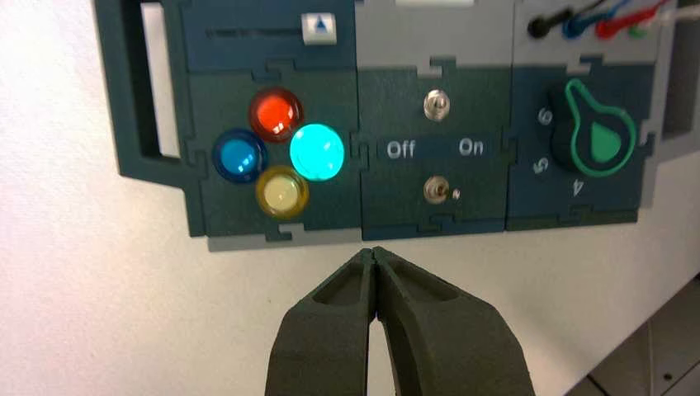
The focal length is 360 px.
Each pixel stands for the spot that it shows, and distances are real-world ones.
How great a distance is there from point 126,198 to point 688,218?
1.739 feet

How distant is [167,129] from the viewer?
0.291 metres

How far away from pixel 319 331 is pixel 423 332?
0.022 m

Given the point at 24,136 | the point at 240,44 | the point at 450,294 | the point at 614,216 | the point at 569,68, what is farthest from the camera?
the point at 24,136

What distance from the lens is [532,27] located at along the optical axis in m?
0.219

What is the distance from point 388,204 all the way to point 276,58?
0.112 m

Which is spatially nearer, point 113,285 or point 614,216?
point 614,216

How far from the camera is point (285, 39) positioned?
0.209 m

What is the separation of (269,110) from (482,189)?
145 millimetres

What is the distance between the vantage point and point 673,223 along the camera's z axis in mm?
354

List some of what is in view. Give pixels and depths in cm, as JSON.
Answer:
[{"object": "green button", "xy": [318, 152], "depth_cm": 22.0}]

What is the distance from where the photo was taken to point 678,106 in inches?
9.66

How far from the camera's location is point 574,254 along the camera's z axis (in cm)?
35.0

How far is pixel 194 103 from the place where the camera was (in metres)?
0.210

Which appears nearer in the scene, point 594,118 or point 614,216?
point 594,118

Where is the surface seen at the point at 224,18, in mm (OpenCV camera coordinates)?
(-71, -104, 204)

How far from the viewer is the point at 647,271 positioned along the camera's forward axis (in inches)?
14.22

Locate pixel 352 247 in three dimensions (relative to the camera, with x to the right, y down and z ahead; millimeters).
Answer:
(3, 43, 325)
